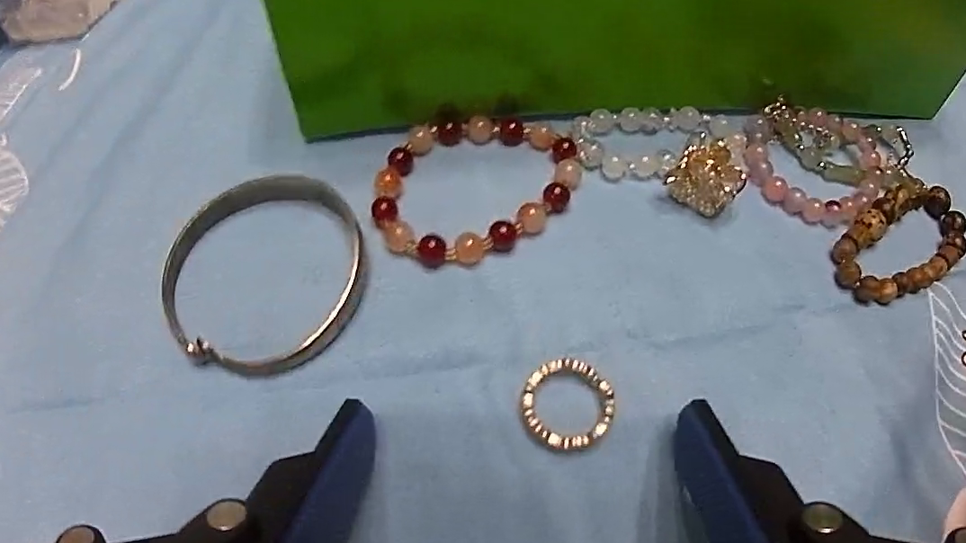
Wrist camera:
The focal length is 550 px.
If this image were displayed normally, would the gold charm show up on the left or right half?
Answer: Right.
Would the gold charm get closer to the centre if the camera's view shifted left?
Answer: No.
